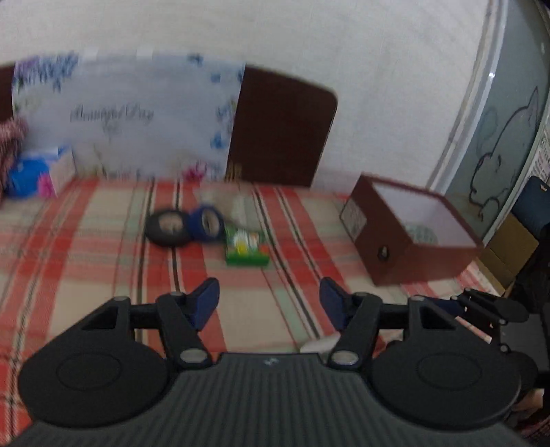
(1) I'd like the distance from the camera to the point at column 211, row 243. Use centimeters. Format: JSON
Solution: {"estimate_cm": 37.3}
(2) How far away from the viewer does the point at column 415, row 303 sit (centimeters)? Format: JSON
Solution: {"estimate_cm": 7.9}
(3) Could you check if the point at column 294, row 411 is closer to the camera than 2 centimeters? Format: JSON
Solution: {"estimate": false}
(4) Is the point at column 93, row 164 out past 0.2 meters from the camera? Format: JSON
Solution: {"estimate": true}
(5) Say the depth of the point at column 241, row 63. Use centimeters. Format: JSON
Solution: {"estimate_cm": 40.4}
